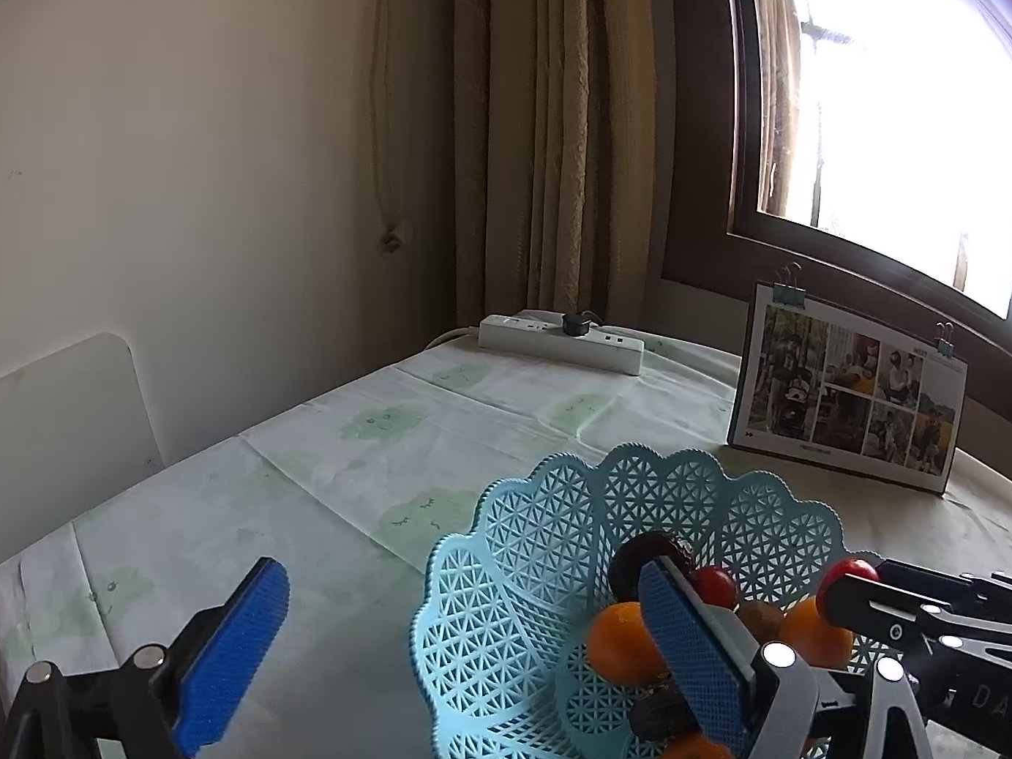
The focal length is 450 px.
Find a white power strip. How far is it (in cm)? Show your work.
Location: (503, 333)
Edges: (480, 325), (642, 356)
Apparent size = sqrt((642 - 480)^2 + (356 - 325)^2) = 165 px
Physical size ≈ 18.5 cm
Depth = focal length * physical size / apparent size = 450 * 18.5 / 165 = 50.5 cm
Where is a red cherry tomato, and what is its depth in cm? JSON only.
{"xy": [714, 584], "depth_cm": 18.2}
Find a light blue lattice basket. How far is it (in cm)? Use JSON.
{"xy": [536, 746], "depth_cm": 13.6}
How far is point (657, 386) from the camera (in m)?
0.441
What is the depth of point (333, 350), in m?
0.732
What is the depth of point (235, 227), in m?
0.520
